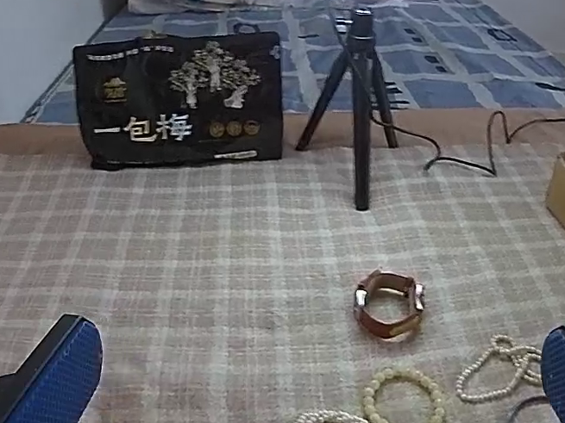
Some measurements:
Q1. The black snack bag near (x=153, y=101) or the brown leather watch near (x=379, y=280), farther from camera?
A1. The black snack bag.

